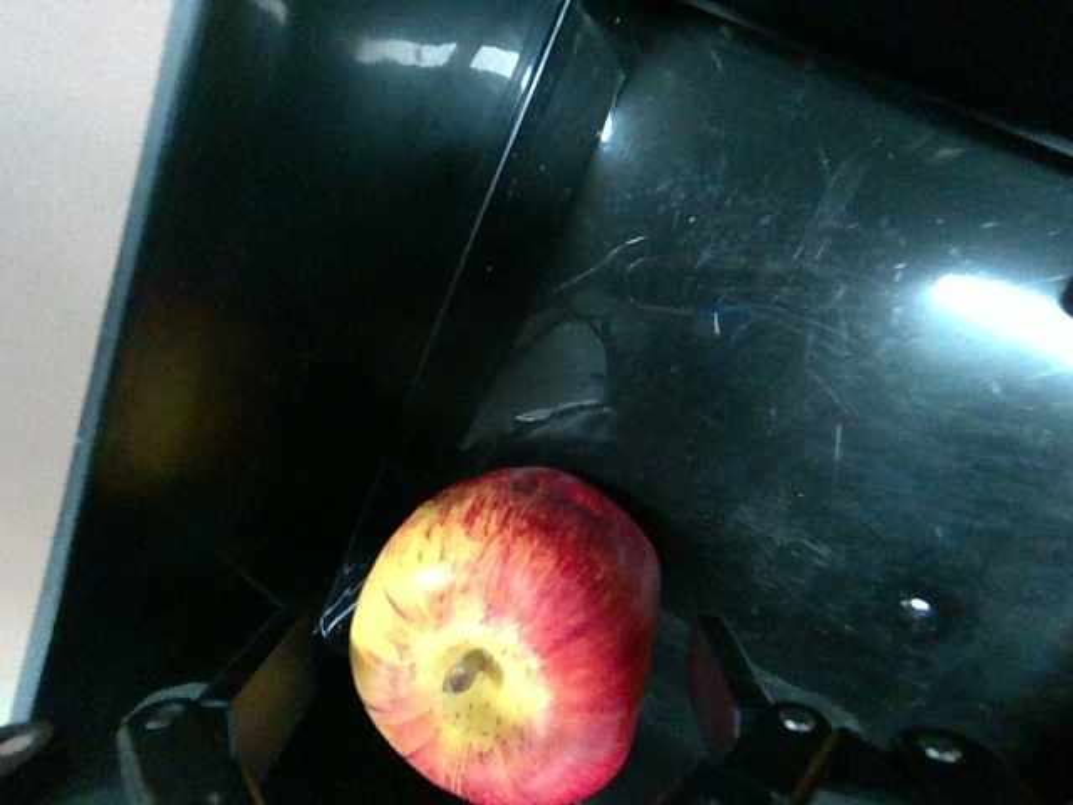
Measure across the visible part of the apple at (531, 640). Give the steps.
Physical size ≈ 6.2 cm
Opposite edges: (356, 606), (648, 663)
Apparent size = √((648 − 356)² + (663 − 606)²) = 298 px
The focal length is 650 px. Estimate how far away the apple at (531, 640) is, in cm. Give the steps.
Distance from the camera = focal length × physical size ÷ apparent size = 650 × 6.2 ÷ 298 = 13.5 cm
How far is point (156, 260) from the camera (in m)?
0.09
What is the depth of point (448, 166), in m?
0.15
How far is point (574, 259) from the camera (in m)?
0.17
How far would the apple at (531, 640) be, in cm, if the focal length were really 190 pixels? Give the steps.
Distance from the camera = focal length × physical size ÷ apparent size = 190 × 6.2 ÷ 298 = 4.0 cm
